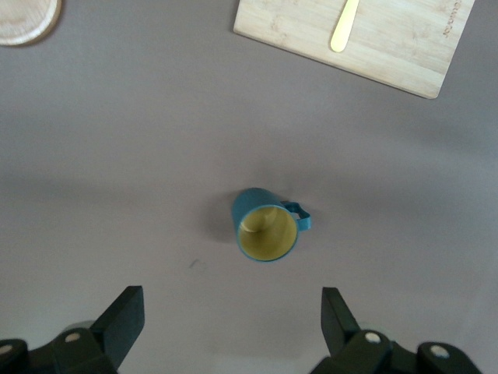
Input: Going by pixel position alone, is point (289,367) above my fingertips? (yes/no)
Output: No
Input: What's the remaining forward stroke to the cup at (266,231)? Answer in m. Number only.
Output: 0.315
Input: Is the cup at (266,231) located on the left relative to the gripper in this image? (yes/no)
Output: No
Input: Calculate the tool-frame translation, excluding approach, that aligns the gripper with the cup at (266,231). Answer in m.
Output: right 0.034, down 0.031
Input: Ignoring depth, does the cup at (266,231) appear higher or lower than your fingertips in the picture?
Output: Higher
